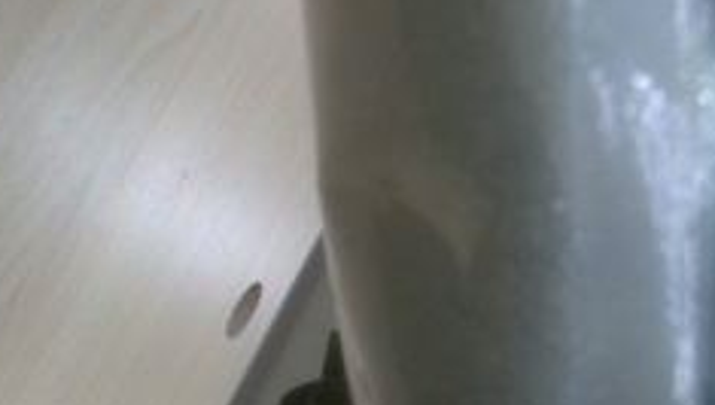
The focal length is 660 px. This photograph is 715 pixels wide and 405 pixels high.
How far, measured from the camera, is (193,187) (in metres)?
0.378

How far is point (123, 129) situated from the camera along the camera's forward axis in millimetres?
297

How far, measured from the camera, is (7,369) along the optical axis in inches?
11.44

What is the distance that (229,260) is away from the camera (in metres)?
0.473

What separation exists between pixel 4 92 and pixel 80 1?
1.67 inches

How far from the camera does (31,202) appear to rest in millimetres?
263

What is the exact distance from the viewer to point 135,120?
0.302m

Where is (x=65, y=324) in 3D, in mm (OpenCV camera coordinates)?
(-137, 58, 318)

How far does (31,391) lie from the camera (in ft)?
1.031

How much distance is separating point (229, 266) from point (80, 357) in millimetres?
149

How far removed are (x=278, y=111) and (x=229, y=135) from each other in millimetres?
60

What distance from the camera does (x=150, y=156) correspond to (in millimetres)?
326

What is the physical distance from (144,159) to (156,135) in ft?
0.042

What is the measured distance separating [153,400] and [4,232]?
9.08 inches

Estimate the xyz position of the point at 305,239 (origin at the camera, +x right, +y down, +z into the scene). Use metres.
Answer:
(-0.046, 0.035, 0.615)

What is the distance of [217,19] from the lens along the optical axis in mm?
331

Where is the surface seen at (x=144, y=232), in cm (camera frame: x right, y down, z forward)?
(-10.9, 1.6, 34.8)
